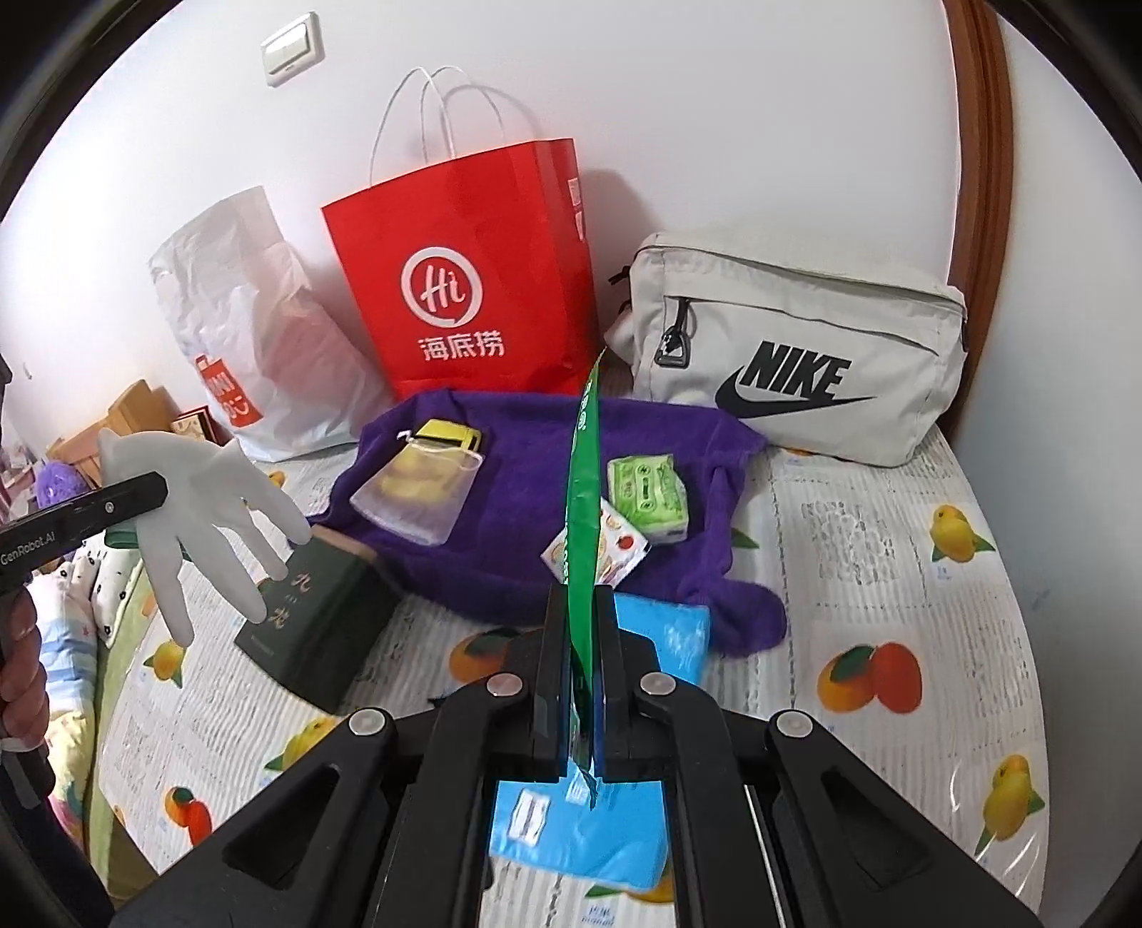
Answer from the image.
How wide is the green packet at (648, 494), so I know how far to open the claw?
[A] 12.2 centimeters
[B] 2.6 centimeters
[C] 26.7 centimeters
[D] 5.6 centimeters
[D] 5.6 centimeters
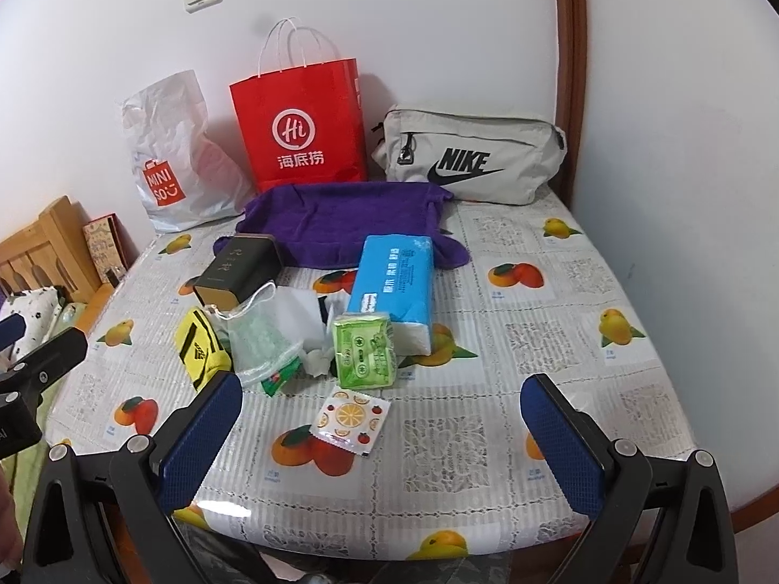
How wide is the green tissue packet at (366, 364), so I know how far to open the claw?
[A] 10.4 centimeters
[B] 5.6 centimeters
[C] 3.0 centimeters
[B] 5.6 centimeters
